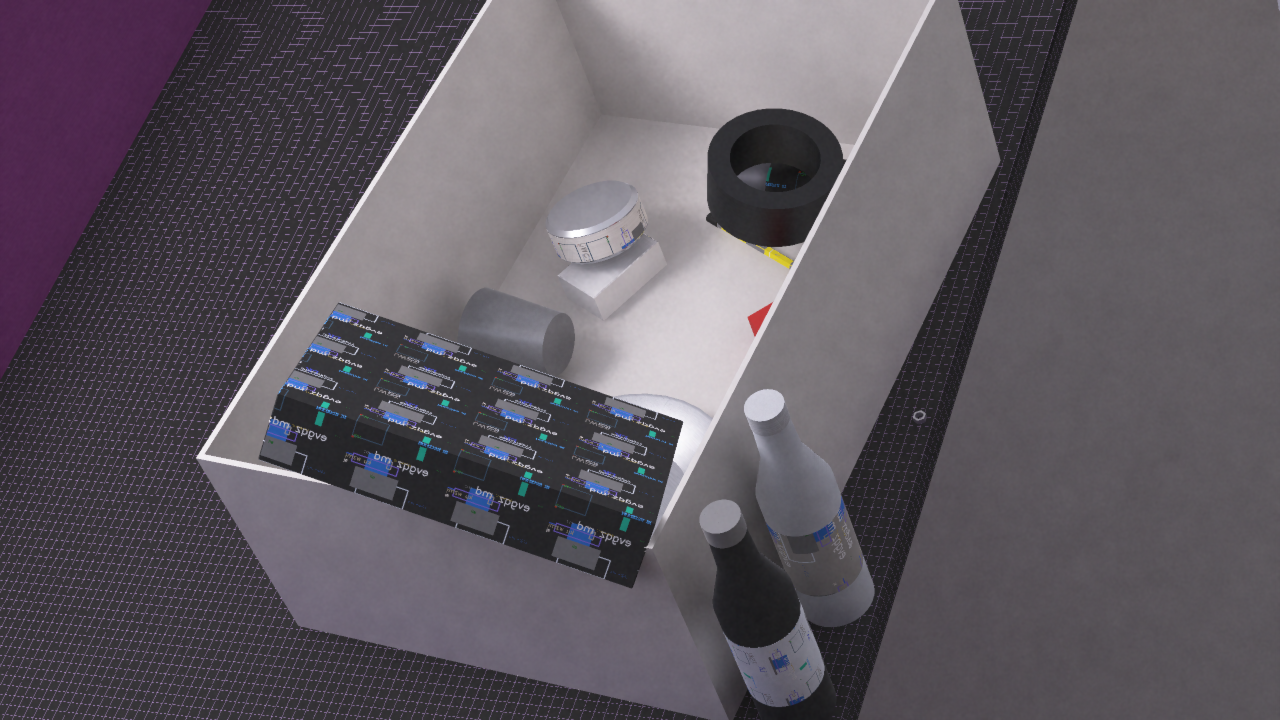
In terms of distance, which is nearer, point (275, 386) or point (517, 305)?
point (275, 386)

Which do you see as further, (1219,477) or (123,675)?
(1219,477)

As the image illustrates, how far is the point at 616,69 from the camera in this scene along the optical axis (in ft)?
8.643

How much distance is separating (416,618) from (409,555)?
0.313ft

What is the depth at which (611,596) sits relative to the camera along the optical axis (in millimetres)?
2122

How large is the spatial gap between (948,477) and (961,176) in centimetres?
97.5

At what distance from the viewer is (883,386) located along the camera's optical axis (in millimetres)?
2362

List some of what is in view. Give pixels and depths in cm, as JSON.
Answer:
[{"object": "bottle", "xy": [807, 518], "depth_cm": 213.7}, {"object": "box", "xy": [475, 443], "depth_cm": 206.8}]

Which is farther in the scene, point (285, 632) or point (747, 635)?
point (285, 632)

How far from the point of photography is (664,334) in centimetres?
248.6

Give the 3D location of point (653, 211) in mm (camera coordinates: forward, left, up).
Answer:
(2590, -12, 132)

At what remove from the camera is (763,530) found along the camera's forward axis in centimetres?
220.0

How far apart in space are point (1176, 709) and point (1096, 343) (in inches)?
21.07

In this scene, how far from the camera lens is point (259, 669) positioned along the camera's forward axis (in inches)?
93.18

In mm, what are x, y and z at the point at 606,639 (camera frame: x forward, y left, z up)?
(2177, 25, -209)

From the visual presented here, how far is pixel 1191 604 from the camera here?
3.159 meters

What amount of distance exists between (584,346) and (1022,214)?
1.241 meters

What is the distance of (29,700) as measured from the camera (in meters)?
2.414
